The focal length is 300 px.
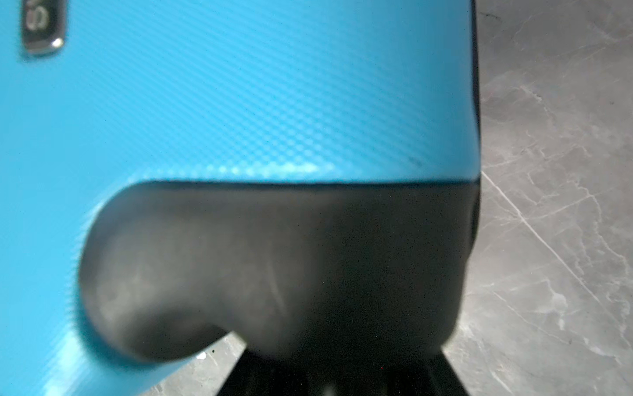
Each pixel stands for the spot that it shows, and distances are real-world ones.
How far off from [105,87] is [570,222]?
0.945 ft

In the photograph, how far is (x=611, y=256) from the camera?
21.2 centimetres

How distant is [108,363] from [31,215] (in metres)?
0.04

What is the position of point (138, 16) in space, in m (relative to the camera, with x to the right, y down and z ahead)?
(-0.038, -0.037, 0.062)

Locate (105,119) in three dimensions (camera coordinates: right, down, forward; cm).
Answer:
(-4.5, -1.6, 6.5)

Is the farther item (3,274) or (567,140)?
(567,140)

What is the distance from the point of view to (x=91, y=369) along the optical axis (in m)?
0.07

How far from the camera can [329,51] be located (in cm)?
5.1

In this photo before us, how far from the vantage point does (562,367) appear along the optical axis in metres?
0.23

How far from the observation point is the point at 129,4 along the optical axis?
0.207 ft

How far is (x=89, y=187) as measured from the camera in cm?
6.6

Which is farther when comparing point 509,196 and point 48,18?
point 509,196

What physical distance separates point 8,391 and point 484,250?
267 mm

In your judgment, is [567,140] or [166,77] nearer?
[166,77]

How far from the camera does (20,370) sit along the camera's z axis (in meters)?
0.08

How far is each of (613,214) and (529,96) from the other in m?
0.10

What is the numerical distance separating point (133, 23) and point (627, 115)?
298 millimetres

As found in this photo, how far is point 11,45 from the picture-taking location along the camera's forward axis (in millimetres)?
75

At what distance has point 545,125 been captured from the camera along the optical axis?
215mm

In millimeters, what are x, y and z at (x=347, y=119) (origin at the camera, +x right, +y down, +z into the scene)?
(6, -13, 51)

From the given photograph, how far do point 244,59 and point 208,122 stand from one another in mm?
13
